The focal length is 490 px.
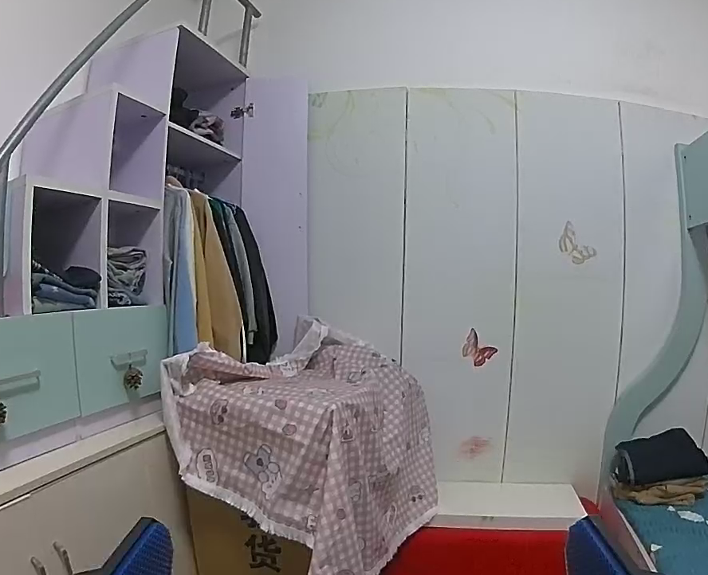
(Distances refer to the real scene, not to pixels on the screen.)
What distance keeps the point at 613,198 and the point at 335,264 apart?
1.057 metres

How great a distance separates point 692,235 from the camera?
1.487 m

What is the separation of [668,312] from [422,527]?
1165mm

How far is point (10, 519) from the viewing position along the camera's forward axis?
0.636 meters

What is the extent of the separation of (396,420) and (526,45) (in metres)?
1.511

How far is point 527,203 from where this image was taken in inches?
66.20

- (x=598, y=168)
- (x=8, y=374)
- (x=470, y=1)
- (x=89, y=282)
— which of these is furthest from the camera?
(x=470, y=1)

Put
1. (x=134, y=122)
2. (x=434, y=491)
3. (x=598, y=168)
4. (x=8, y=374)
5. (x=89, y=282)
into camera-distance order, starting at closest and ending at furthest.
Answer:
(x=8, y=374) → (x=89, y=282) → (x=134, y=122) → (x=434, y=491) → (x=598, y=168)

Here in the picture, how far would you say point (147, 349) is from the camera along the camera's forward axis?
4.036 feet

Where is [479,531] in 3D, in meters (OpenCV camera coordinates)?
(0.392, 0.746, 1.356)

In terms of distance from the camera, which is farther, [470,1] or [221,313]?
[470,1]

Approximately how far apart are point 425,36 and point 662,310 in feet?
4.569

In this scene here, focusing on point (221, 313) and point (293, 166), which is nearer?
point (221, 313)

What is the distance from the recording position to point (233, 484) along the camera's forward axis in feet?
3.561

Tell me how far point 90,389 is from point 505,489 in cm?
138.5

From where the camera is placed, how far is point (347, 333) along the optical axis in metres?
1.819

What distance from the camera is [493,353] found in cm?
169.4

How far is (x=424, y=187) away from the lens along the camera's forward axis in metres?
1.774

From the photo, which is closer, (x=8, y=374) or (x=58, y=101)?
(x=8, y=374)

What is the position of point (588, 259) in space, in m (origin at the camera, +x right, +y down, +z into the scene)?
(0.823, -0.128, 1.618)

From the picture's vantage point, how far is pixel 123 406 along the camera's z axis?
112.9 cm

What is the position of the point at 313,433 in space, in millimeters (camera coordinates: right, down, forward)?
(-88, 313, 1027)

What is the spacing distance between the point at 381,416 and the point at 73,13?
1.690 metres
